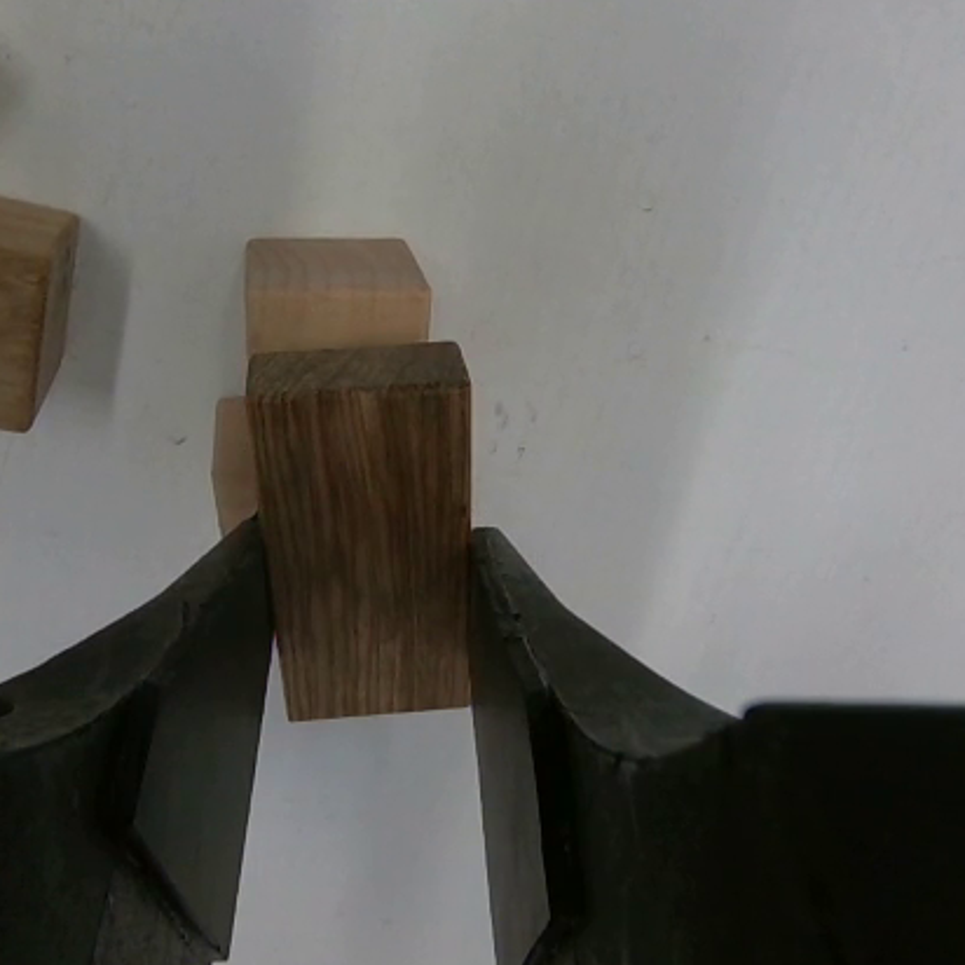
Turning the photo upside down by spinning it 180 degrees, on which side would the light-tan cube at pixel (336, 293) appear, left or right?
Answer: right
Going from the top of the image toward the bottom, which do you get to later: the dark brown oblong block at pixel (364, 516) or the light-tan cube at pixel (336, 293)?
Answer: the dark brown oblong block
